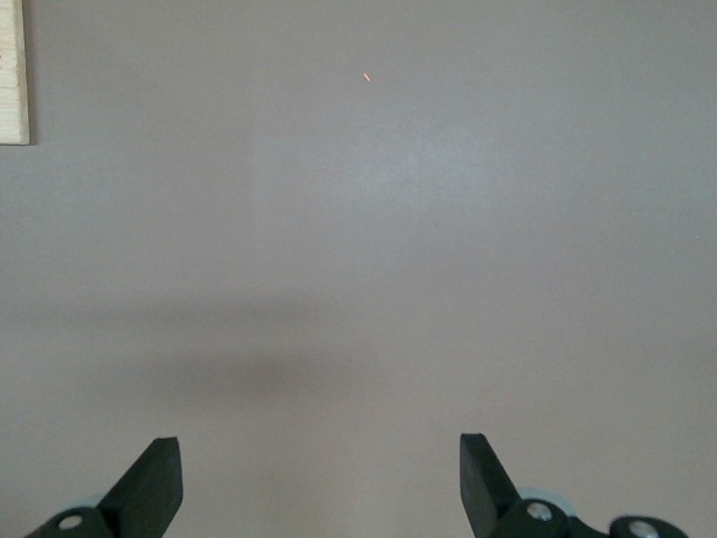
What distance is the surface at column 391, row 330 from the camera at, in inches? The distance from the camera to the surface at column 391, row 330 is 24.5 inches.
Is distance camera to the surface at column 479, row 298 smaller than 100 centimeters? Yep.
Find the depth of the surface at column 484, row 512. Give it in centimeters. The surface at column 484, row 512 lies at roughly 12.4 centimeters from the camera.
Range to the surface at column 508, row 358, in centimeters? Relative to the camera, the surface at column 508, row 358 sits at a depth of 63.3 centimeters.
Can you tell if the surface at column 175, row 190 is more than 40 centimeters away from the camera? Yep.
